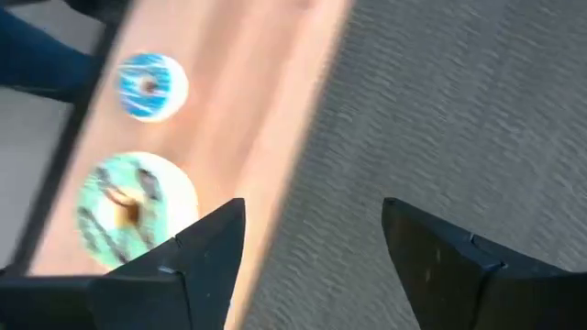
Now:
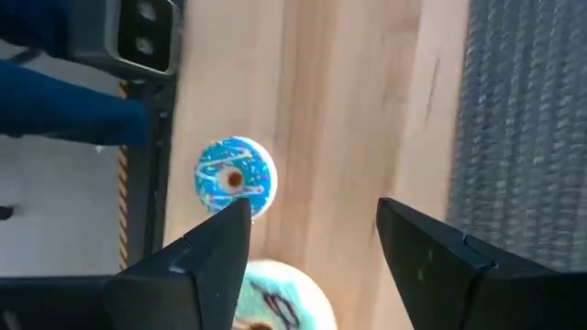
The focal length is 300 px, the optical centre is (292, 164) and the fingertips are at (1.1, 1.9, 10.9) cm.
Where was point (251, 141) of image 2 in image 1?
[169, 60]
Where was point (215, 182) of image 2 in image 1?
[134, 84]
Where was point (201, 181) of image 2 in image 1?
[123, 79]
